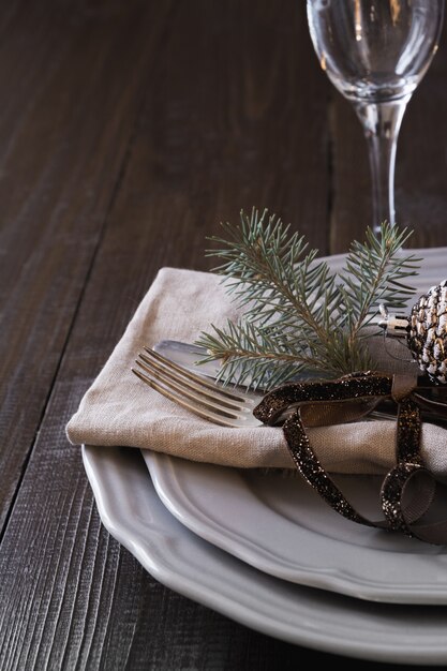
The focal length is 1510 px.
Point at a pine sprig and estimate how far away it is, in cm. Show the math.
Position in the image: (300, 301)
Edge pixels: (199, 338), (418, 261)
Size in pixels = √((418 - 199)² + (338 - 261)²) = 232 px
Real size ≈ 10.4 cm
Depth = focal length × real size / size in pixels = 1510 × 10.4 / 232 = 67.7 cm
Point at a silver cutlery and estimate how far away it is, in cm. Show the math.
Position in the image: (197, 391)
Edge pixels: (135, 362), (261, 422)
Size in pixels = √((261 - 135)² + (422 - 362)²) = 140 px
Real size ≈ 6.1 cm
Depth = focal length × real size / size in pixels = 1510 × 6.1 / 140 = 65.8 cm
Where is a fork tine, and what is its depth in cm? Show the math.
Position in the image: (190, 390)
Edge pixels: (135, 361), (239, 415)
Size in pixels = √((239 - 135)² + (415 - 361)²) = 117 px
Real size ≈ 5.2 cm
Depth = focal length × real size / size in pixels = 1510 × 5.2 / 117 = 67.1 cm
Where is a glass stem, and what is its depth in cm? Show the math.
Position in the image: (382, 153)
Edge pixels: (380, 232), (382, 102)
Size in pixels = √((382 - 380)² + (232 - 102)²) = 130 px
Real size ≈ 7.5 cm
Depth = focal length × real size / size in pixels = 1510 × 7.5 / 130 = 87.1 cm
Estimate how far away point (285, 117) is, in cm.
114.5
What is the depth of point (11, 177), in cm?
108.2
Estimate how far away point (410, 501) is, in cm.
59.6
